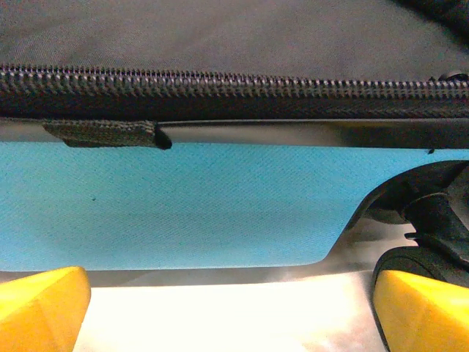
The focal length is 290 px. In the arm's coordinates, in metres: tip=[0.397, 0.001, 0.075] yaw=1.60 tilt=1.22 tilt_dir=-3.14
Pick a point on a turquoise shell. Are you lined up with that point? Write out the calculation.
Turquoise shell: pixel (183, 205)
Where the gripper would land if it went straight down: (221, 337)
Offset right in the picture ≈ -0.017 m
Offset up in the picture ≈ 0.021 m
Picture right, in the arm's axes = (cos(yaw), sin(yaw)) = (cos(1.60), sin(1.60)) = (-0.029, 1.000)
Picture up, in the arm's axes = (-sin(yaw), cos(yaw)) = (-1.000, -0.029)
Move = offset right × picture right + offset up × picture up = -0.017 × (-0.029, 1.000) + 0.021 × (-1.000, -0.029) = (-0.021, -0.018) m
Target = tip + move = (0.397, 0.001) + (-0.021, -0.018) = (0.376, -0.017) m
Distance to move = √((-0.021)² + (-0.018)²) = 0.028 m
Lined up (within 0.02 m)? 0.028 ≥ 0.02, so no
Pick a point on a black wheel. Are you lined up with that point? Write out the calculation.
Black wheel: pixel (432, 220)
Where the gripper would land if it went straight down: (221, 337)
Offset right in the picture ≈ 0.089 m
Offset up in the picture ≈ 0.034 m
Picture right, in the arm's axes = (cos(yaw), sin(yaw)) = (cos(1.60), sin(1.60)) = (-0.029, 1.000)
Picture up, in the arm's axes = (-sin(yaw), cos(yaw)) = (-1.000, -0.029)
Move = offset right × picture right + offset up × picture up = 0.089 × (-0.029, 1.000) + 0.034 × (-1.000, -0.029) = (-0.037, 0.088) m
Target = tip + move = (0.397, 0.001) + (-0.037, 0.088) = (0.360, 0.089) m
Distance to move = √((-0.037)² + 0.088²) = 0.095 m
Lined up (within 0.02 m)? 0.095 ≥ 0.02, so no
